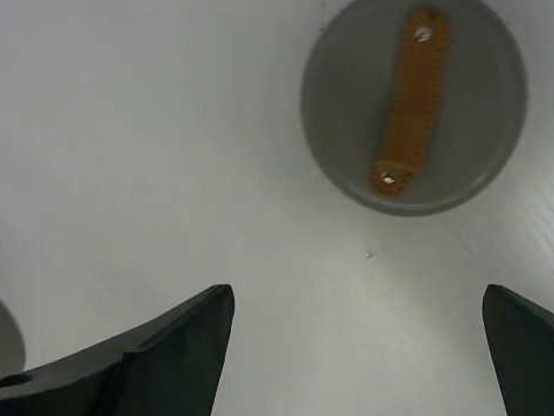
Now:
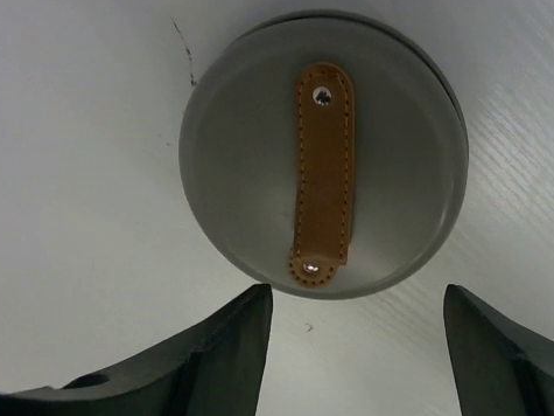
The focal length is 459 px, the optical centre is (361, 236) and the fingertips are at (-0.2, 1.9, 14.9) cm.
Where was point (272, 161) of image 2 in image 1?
[373, 84]
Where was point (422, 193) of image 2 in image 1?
[489, 124]
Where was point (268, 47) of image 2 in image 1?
out of view
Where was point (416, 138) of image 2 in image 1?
[490, 78]
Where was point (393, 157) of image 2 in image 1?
[470, 91]
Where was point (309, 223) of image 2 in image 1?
[394, 135]
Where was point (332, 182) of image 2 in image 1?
[419, 103]
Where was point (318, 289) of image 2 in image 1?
[390, 200]
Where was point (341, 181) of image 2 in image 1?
[426, 103]
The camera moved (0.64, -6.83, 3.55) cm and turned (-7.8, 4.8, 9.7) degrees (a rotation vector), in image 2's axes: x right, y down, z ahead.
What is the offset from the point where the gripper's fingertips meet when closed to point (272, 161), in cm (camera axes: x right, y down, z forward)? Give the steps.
Match in image 1: (373, 84)
Lens distortion: small
Without the rotation = (373, 84) rotated by (7.8, -4.8, -9.7) degrees = (301, 14)
Parallax in y = 14 - 161 = -147 px
Pixels from centre = 14 - 236 = -222 px
Depth = (focal length * move down - pixels from centre * move ahead) / parallax = (459 * (-6.83) - (-222) * 3.55) / (-147) = (-3134.97 - (-788.1)) / (-147) = -2346.87 / (-147) = 16.0 cm
Right of the camera = (x - centre x) * depth / focal length = (272 - 361) * 16.0 / 459 = -3.1 cm
Down from the camera = (y - centre y) * depth / focal length = (161 - 236) * 16.0 / 459 = -2.6 cm
From the fingertips = (right, down, depth) - fingertips = (-3.1, -2.6, 16.0) - (-0.2, 1.9, 14.9) = (-2.9, -4.5, 1.1) cm
Between the fingers? no
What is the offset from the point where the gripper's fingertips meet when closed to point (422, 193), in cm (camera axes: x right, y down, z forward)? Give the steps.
Match in image 1: (489, 124)
Lens distortion: small
Without the rotation = (489, 124) rotated by (7.8, -4.8, -9.7) degrees = (427, 40)
Parallax in y = 40 - 193 = -153 px
Pixels from centre = 40 - 236 = -196 px
Depth = (focal length * move down - pixels from centre * move ahead) / parallax = (459 * (-6.83) - (-196) * 3.55) / (-153) = (-3134.97 - (-695.8)) / (-153) = -2439.17 / (-153) = 15.9 cm
Right of the camera = (x - centre x) * depth / focal length = (422 - 361) * 15.9 / 459 = 2.1 cm
Down from the camera = (y - centre y) * depth / focal length = (193 - 236) * 15.9 / 459 = -1.5 cm
From the fingertips = (right, down, depth) - fingertips = (2.1, -1.5, 15.9) - (-0.2, 1.9, 14.9) = (2.3, -3.4, 1.0) cm
Between the fingers? no
